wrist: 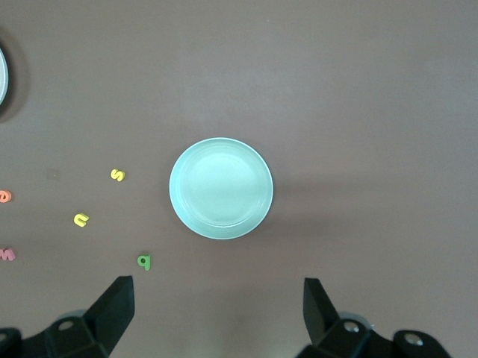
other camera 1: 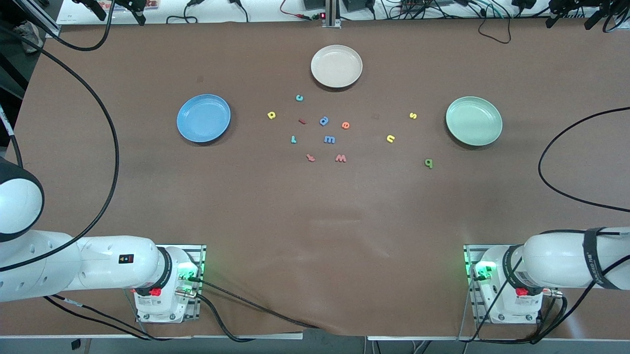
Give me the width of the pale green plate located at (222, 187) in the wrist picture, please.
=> 20 cm
